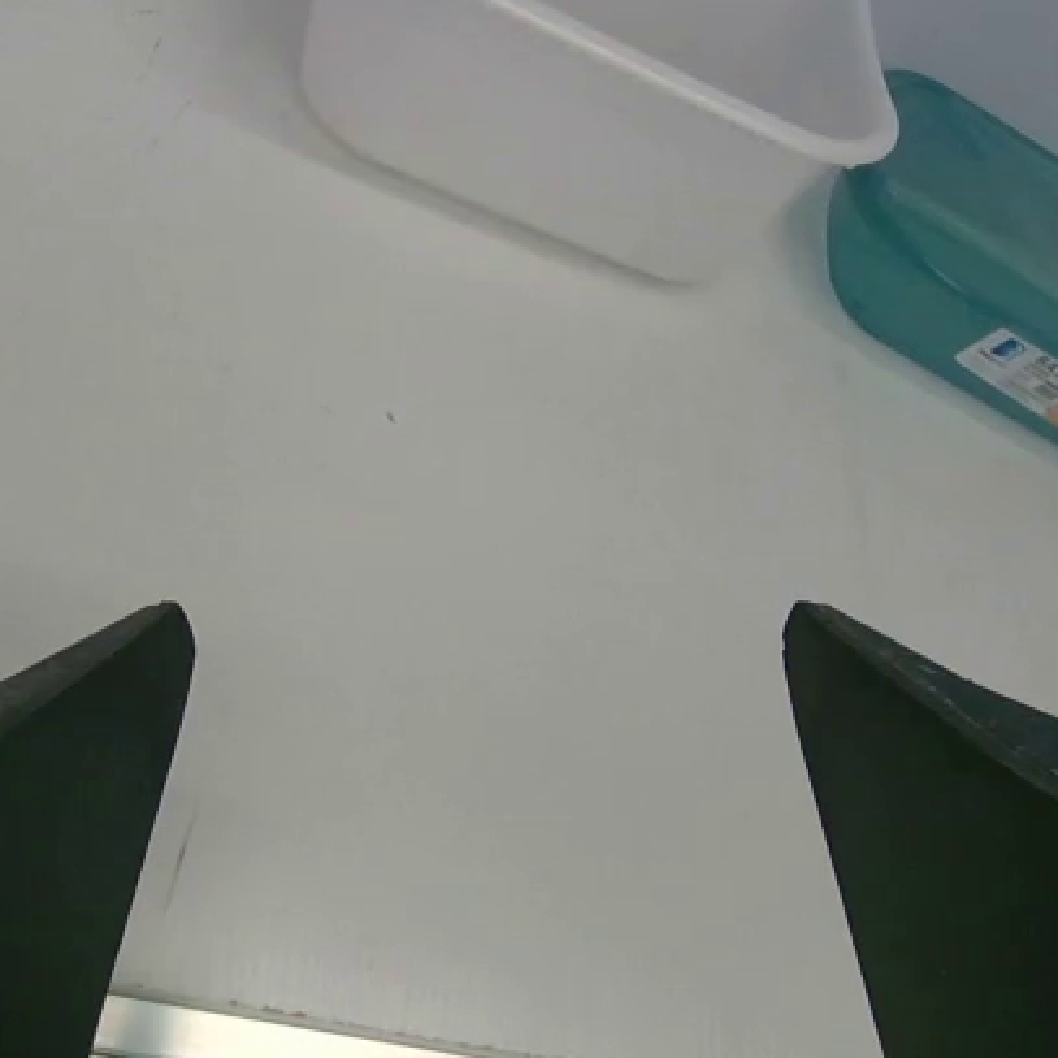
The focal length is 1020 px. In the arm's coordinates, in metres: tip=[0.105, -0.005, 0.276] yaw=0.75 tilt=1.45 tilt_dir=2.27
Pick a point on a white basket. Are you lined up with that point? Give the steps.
White basket: at (619, 58)
Where the gripper would land if lowered straight down: (156, 940)
Error right in the image ≈ 0.132 m
Error up in the image ≈ 0.377 m
Image right, in the arm's axes = (cos(yaw), sin(yaw)) = (cos(0.75), sin(0.75)) = (0.732, 0.682)
Image up, in the arm's axes = (-sin(yaw), cos(yaw)) = (-0.682, 0.732)
Move = error right × image right + error up × image up = 0.132 × (0.732, 0.682) + 0.377 × (-0.682, 0.732) = (-0.160, 0.366) m
Target = tip + move = (0.105, -0.005) + (-0.160, 0.366) = (-0.055, 0.361) m
Length of the move = √((-0.160)² + 0.366²) = 0.399 m
Lined up (within 0.02 m)? 0.399 ≥ 0.02, so no
